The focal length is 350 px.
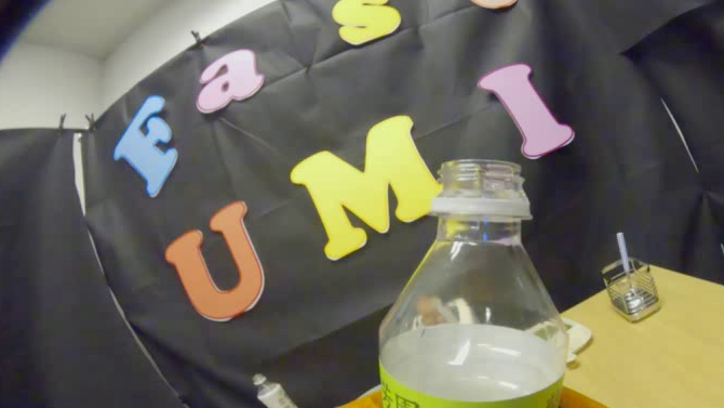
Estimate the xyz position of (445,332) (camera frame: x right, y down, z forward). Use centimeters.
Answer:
(2.1, 4.0, 8.6)

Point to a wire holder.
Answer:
(631,289)

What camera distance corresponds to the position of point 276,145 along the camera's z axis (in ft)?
3.016

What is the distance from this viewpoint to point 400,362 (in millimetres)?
89

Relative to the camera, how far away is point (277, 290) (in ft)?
2.759

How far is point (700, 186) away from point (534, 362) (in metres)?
1.112

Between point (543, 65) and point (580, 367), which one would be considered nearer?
point (580, 367)

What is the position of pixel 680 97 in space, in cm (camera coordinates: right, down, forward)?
(85.2, -41.0, 63.9)

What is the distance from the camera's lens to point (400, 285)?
2.591ft

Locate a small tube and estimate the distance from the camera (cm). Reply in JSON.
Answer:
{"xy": [277, 399], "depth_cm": 57.7}

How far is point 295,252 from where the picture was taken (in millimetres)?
851

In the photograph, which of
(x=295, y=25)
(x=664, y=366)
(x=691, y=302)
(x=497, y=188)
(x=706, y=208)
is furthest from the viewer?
(x=295, y=25)

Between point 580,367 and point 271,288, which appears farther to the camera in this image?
point 271,288

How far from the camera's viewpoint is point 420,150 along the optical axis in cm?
84.2

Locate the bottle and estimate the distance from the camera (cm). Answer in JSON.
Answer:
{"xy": [471, 362], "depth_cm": 7.9}

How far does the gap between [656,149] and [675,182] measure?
0.413 ft

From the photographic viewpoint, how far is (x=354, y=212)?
844 millimetres

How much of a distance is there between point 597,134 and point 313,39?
886 mm

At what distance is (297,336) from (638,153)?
3.507ft

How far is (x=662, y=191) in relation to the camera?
0.695 m
